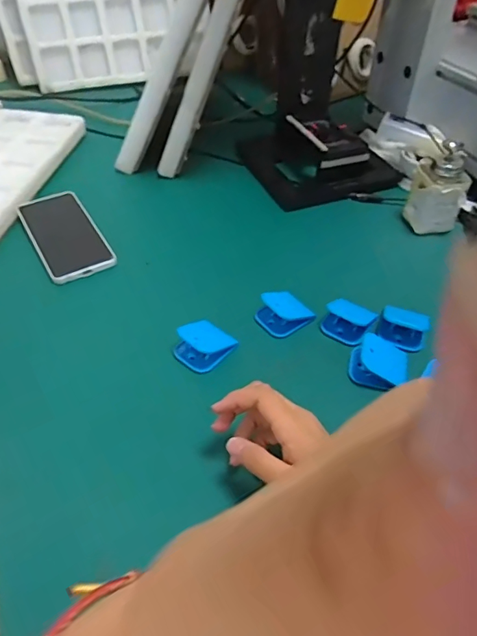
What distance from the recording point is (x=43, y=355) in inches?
19.70

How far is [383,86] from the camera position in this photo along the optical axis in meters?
0.750

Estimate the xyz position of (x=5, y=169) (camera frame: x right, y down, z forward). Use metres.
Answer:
(-0.329, -0.209, 0.659)

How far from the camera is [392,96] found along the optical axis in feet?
2.423

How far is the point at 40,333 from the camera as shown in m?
0.507

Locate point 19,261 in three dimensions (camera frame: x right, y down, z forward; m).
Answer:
(-0.264, -0.068, 0.563)

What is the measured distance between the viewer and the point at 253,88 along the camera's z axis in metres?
0.941

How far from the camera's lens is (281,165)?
0.723m

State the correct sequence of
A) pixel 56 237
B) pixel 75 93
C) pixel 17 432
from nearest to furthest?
1. pixel 17 432
2. pixel 56 237
3. pixel 75 93

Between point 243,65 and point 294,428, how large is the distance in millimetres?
918

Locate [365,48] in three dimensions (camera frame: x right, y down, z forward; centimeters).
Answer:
(24.5, -52.1, 90.3)

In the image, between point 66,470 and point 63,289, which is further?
point 63,289

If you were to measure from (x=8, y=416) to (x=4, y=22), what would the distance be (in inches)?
31.15

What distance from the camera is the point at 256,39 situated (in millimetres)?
970

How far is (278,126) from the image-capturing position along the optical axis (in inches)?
28.47

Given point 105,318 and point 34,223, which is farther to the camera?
point 34,223

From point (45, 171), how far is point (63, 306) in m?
0.266

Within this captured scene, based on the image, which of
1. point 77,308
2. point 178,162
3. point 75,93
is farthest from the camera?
point 75,93

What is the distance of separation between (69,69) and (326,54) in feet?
1.689

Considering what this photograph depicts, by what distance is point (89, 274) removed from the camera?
0.553 meters

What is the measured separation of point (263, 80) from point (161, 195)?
1.421ft

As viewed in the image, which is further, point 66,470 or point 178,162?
point 178,162

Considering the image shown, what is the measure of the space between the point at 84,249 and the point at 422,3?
0.555 metres
